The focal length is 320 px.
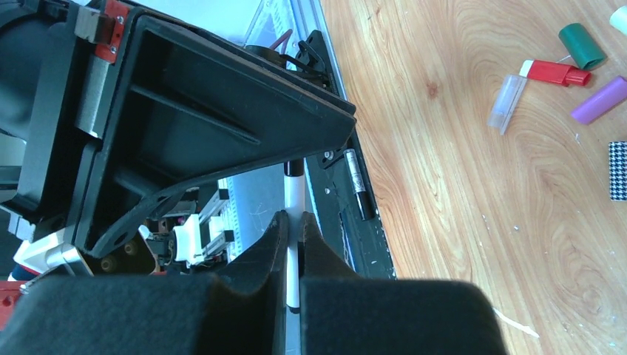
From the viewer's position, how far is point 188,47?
104 mm

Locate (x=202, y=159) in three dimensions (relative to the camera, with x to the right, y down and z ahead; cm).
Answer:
(-4.3, -0.6, 12.7)

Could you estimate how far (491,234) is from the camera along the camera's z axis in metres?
0.257

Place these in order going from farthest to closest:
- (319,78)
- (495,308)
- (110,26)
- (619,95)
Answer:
1. (319,78)
2. (495,308)
3. (619,95)
4. (110,26)

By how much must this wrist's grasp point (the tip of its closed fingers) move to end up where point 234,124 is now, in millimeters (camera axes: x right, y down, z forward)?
(-23, -39, -29)

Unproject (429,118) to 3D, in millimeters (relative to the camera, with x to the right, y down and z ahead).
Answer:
(116, -55, 308)

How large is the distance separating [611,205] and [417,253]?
0.525 ft

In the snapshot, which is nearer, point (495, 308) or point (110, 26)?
point (110, 26)

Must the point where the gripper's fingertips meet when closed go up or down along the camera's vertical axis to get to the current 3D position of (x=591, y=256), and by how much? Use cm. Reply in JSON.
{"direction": "down", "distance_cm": 3.3}

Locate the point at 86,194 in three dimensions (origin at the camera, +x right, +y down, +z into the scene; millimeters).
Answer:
(-87, 7, 122)

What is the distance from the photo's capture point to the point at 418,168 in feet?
1.048

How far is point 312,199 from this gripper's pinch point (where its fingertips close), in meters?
0.333

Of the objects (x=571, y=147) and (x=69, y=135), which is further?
(x=571, y=147)

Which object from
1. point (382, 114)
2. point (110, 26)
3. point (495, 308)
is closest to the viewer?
point (110, 26)

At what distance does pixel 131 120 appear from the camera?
0.116 meters

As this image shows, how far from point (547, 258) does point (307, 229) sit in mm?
206

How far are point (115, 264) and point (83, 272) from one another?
0.92 inches

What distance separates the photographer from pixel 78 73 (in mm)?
106

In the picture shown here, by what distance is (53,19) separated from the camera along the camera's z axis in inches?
5.02

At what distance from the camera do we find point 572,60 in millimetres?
211

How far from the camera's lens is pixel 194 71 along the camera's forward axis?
0.115 metres

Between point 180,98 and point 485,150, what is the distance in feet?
0.794

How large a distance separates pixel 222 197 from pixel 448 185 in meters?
0.648

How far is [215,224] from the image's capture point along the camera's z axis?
3.029 ft

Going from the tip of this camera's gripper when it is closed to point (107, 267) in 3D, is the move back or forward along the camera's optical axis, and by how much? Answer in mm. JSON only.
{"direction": "forward", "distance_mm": 30}

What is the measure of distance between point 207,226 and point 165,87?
3.121ft

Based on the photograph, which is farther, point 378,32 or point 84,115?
point 378,32
